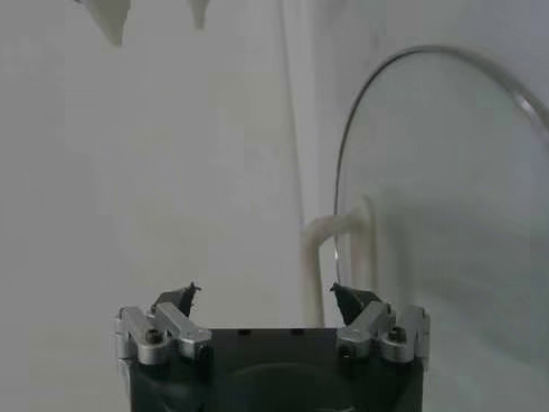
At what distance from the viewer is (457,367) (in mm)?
224

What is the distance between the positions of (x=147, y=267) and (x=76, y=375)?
0.19m

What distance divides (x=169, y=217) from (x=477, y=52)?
0.47 m

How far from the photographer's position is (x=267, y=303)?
23.29 inches

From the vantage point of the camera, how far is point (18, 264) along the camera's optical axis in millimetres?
508

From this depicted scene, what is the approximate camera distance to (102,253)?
1.773 feet

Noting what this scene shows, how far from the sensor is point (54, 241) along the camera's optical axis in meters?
0.52

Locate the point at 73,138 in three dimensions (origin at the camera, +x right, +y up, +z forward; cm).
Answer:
(-30.6, 10.3, 53.5)

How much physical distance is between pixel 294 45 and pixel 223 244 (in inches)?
12.24

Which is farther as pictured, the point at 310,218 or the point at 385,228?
the point at 310,218

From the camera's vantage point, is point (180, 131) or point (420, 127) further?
point (180, 131)

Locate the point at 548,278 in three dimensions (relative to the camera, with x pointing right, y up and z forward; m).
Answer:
(0.112, -0.030, 0.159)

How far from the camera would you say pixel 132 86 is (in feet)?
1.82

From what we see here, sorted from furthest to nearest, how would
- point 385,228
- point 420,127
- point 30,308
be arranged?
point 30,308, point 385,228, point 420,127

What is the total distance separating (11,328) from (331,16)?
58.7 centimetres

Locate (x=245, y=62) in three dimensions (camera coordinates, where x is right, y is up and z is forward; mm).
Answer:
(-47, 225, 576)

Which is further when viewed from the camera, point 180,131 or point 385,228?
point 180,131

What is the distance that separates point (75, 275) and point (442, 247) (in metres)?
0.51

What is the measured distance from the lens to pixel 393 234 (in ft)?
0.94

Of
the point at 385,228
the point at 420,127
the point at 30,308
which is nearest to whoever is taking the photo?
the point at 420,127

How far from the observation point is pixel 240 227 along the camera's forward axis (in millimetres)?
582

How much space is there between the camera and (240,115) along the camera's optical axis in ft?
1.90

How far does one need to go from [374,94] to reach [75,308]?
504 mm
